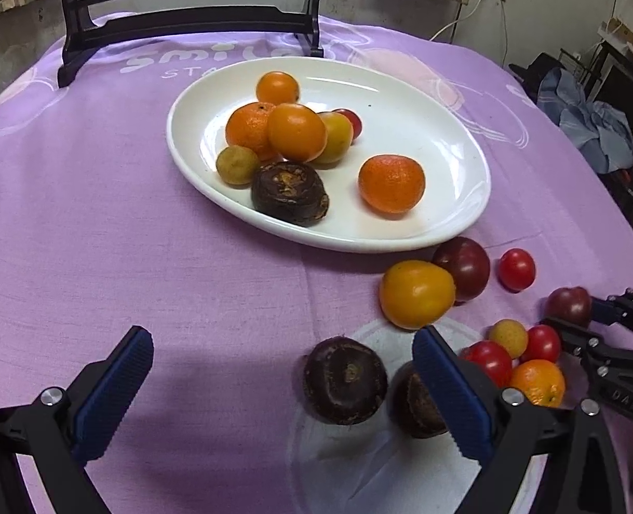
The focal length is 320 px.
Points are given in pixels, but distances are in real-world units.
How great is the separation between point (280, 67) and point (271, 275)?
0.23 m

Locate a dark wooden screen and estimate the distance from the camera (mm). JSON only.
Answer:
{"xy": [194, 18], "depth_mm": 324}

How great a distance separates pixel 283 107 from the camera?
0.591 feet

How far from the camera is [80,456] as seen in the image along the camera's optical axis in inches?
1.90

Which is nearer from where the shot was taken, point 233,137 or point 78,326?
point 78,326

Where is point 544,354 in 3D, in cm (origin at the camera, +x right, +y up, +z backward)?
(14.4, -6.2, -15.5)

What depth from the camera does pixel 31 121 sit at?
0.712ft

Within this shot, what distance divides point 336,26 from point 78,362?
577mm

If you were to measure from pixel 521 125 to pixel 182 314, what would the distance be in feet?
1.56

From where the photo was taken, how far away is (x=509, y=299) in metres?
0.20

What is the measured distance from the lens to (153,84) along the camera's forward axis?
0.27 meters

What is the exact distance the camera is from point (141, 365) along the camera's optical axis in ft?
0.30

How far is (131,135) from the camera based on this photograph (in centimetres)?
22.5

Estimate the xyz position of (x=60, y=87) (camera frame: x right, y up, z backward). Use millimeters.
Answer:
(-331, 223, -273)

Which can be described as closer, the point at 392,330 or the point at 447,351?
the point at 447,351

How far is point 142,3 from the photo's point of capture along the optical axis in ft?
2.18

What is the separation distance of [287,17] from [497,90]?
352mm

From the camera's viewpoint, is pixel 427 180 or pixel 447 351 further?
pixel 427 180
